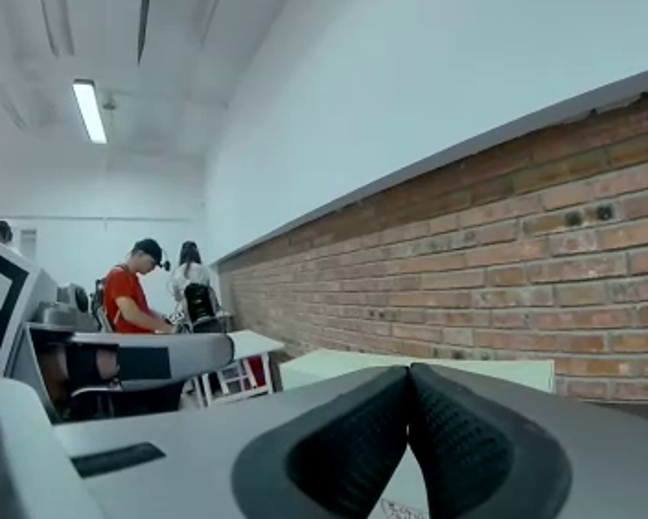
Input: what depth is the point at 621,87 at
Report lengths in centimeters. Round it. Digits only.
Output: 25
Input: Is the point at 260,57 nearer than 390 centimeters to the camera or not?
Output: yes
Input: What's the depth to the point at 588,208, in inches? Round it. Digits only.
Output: 16
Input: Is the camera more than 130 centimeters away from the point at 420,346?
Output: no
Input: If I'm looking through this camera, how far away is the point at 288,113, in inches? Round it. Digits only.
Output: 58
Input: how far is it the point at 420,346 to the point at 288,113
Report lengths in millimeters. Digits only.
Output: 1360
